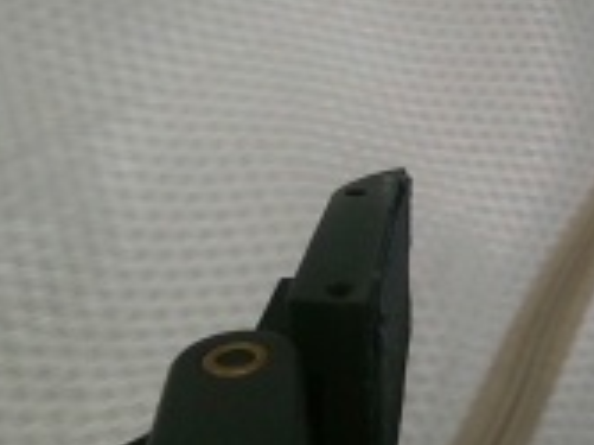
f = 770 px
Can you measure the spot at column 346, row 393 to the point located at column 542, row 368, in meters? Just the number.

0.092

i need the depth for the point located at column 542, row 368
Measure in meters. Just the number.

0.156

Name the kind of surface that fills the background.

White textured, fabric-like surface

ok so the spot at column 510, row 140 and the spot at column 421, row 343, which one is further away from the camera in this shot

spot at column 510, row 140

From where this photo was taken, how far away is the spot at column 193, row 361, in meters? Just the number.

0.075

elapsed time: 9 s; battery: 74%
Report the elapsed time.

The elapsed time is 9 seconds.

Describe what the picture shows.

A black gripper finger with small holes and a brass-coloured ring is seen in front of a pale, dimpled surface, with a blurry beige strip on the right.

